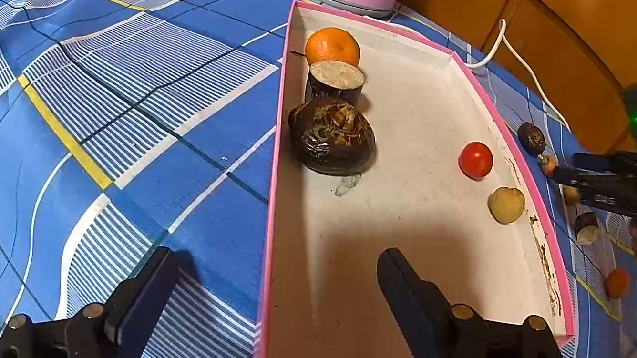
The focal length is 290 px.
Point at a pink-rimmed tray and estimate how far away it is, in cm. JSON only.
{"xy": [333, 352], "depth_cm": 10.2}
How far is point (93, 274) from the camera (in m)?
0.11
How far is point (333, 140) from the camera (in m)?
0.14
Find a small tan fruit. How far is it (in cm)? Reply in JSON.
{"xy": [508, 201], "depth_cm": 14.8}
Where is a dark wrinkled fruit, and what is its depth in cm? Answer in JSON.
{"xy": [330, 135], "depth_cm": 14.6}
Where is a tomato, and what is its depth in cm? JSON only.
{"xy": [476, 158], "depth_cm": 16.9}
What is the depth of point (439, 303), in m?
0.07
